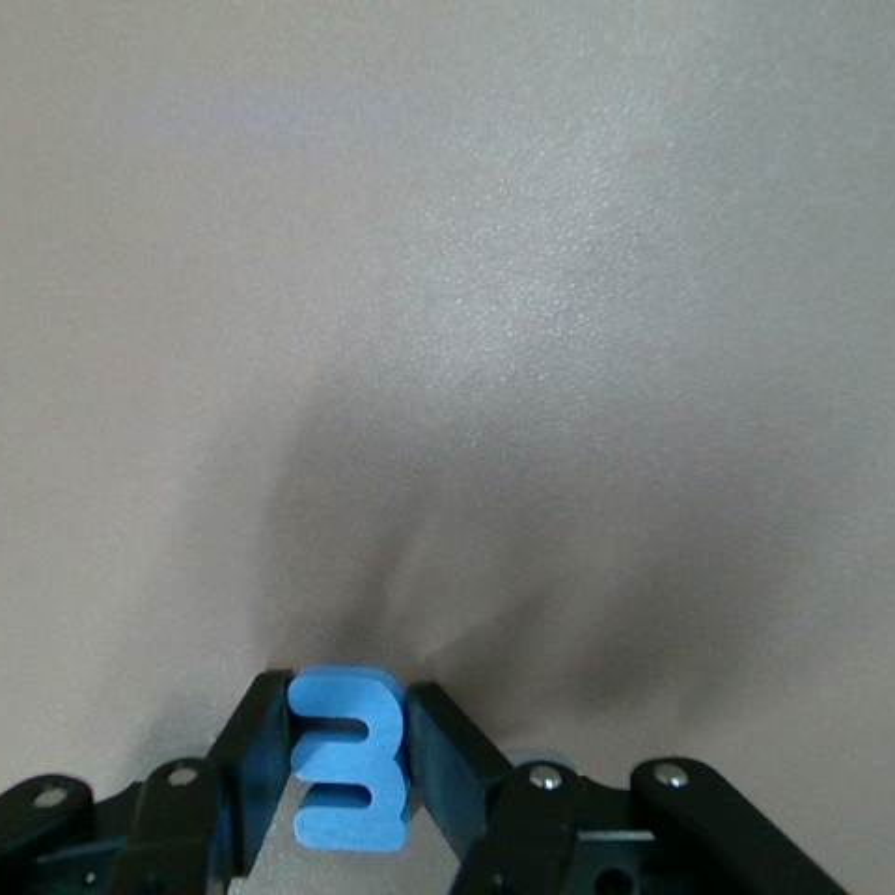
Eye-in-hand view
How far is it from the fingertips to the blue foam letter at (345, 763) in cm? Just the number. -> 2.0
